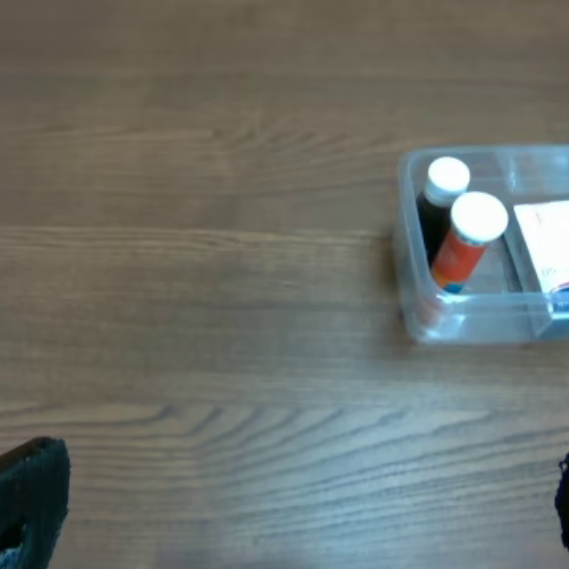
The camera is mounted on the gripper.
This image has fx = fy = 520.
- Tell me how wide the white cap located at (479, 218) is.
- Best guess: 3.3 cm.
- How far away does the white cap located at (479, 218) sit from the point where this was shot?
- Maybe 31.0 cm.
